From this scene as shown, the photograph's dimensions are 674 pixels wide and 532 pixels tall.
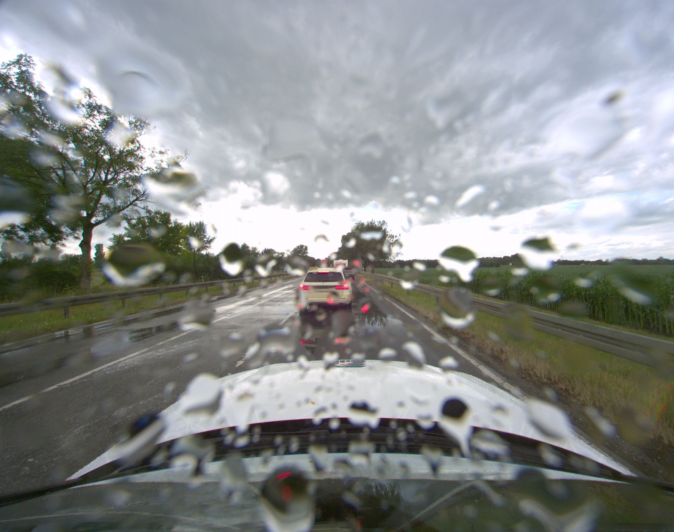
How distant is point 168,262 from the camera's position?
37865 mm

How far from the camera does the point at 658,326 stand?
9.30 m

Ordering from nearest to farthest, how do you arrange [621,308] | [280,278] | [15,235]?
[621,308]
[15,235]
[280,278]

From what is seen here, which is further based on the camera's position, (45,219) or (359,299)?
(45,219)

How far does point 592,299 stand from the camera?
36.1ft

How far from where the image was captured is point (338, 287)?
7959 mm

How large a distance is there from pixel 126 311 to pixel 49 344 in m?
2.57

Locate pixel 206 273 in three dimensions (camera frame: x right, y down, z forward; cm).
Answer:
(-2165, 145, 4051)

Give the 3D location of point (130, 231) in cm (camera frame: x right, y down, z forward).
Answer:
(-3074, -470, 3678)

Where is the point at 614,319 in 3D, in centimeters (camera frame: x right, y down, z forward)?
(1078, 213, 997)

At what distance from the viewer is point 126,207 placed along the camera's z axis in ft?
48.7

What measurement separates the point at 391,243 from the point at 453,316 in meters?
42.5

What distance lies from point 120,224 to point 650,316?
25.4m

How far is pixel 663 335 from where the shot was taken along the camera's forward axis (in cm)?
775

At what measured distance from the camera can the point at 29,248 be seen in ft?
70.6

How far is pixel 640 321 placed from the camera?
9204 millimetres

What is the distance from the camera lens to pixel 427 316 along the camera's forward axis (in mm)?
7309

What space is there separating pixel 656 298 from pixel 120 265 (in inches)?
1921

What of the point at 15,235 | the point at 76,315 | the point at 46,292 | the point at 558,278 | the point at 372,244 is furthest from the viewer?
the point at 372,244

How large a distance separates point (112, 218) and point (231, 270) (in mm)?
32930

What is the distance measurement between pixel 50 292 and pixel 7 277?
2.51 metres

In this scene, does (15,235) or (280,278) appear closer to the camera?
(15,235)

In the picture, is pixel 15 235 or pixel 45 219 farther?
pixel 45 219
